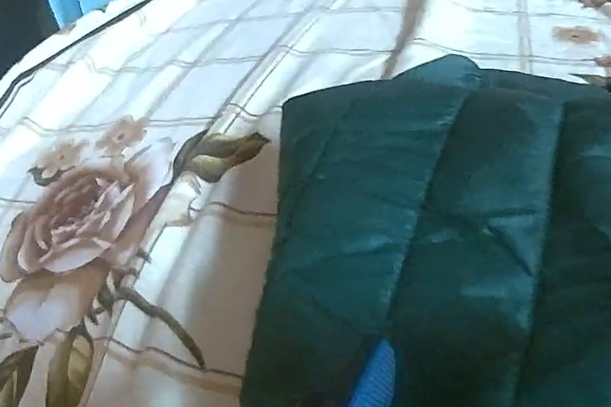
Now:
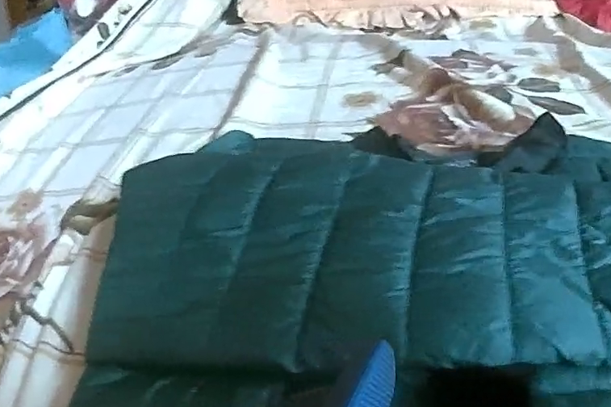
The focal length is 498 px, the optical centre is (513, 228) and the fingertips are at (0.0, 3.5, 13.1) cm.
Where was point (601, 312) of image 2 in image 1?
out of view
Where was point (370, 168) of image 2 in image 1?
out of view
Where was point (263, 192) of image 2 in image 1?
[554, 157]
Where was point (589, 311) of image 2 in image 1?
out of view
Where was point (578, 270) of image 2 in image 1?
out of view
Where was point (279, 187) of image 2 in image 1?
[580, 153]
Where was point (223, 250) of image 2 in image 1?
[516, 247]
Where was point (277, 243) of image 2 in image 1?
[609, 243]
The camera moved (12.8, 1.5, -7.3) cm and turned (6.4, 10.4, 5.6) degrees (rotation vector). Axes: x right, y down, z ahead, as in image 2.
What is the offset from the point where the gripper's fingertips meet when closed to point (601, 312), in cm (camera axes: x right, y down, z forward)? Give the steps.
In image 1: out of view, so can't triangulate
Estimated depth ≈ 25.2 cm
Right of the camera = (x − centre x) × depth ÷ focal length = (601 − 513) × 25.2 ÷ 498 = 4.5 cm
Down from the camera = (y − centre y) × depth ÷ focal length = (312 − 228) × 25.2 ÷ 498 = 4.3 cm
Offset = (right, down, depth) − fingertips = (4.5, 4.3, 25.2) − (0.0, 3.5, 13.1) = (4.5, 0.8, 12.1) cm
Is that point where the fingertips would close? no
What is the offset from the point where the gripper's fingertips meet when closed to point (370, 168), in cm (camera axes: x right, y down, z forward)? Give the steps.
In image 1: out of view, so can't triangulate
Estimated depth ≈ 29.7 cm
Right of the camera ≈ -8.9 cm
Down from the camera ≈ -3.7 cm
Offset = (right, down, depth) − fingertips = (-8.9, -3.7, 29.7) − (0.0, 3.5, 13.1) = (-8.9, -7.2, 16.6) cm
Is that point where the fingertips would close? no
